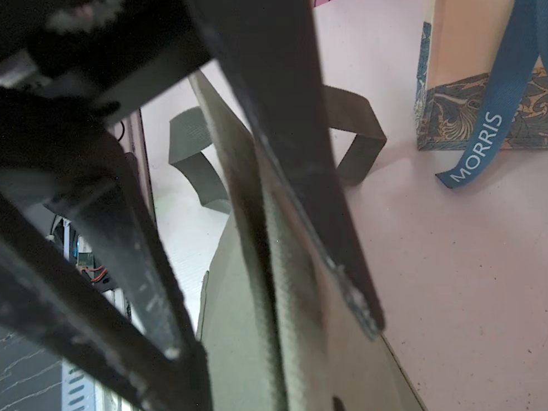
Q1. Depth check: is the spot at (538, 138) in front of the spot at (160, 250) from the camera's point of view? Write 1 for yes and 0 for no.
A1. 0

